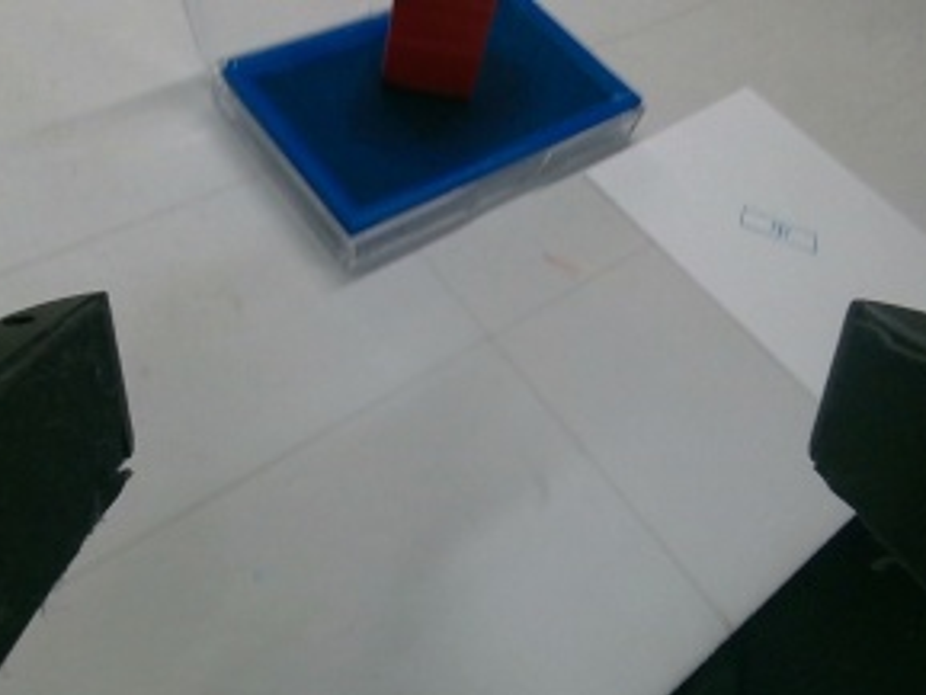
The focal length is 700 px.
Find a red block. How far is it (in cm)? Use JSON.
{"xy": [450, 49], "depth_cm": 23.2}
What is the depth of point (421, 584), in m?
0.178
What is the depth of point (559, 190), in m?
0.253
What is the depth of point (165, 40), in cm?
26.0
